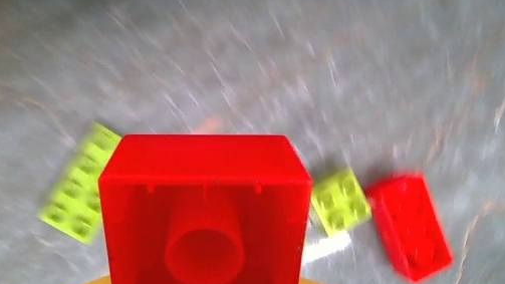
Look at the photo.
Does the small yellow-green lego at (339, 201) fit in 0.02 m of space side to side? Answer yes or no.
No
